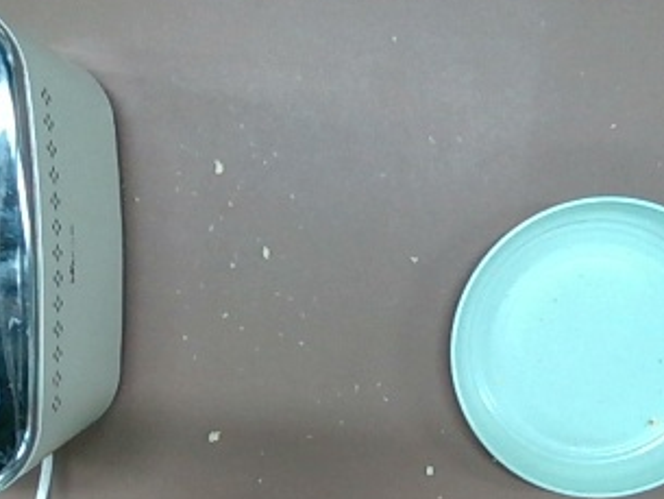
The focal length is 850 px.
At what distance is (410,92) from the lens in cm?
57.1

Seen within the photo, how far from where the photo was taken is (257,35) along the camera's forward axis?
1.874 feet

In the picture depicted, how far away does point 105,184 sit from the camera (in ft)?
1.714

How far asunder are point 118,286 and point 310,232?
132 mm

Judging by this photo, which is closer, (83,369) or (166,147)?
(83,369)

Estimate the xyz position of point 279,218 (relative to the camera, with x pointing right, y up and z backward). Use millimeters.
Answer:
(-36, 20, -573)

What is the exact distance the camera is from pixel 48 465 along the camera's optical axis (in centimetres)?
57.3

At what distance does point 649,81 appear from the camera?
1.866ft

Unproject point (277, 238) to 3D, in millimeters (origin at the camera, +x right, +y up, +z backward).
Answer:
(-37, 6, -573)

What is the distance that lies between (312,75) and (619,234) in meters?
0.227

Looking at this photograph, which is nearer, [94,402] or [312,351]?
[94,402]

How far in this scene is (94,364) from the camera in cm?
49.6

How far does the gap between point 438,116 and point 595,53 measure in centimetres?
10.9

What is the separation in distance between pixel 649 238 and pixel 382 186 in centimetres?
17.8

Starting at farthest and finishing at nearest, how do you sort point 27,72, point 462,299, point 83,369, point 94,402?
point 462,299 → point 94,402 → point 83,369 → point 27,72

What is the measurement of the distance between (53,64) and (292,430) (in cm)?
28.1

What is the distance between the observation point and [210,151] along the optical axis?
57.3 centimetres

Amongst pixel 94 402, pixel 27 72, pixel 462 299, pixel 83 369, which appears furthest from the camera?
pixel 462 299

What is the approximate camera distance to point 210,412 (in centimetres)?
57.6

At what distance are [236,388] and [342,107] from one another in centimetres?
20.3

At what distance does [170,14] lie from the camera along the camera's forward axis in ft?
1.875

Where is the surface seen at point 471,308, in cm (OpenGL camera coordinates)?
(9.1, -4.0, -55.9)

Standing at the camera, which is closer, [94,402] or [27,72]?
[27,72]
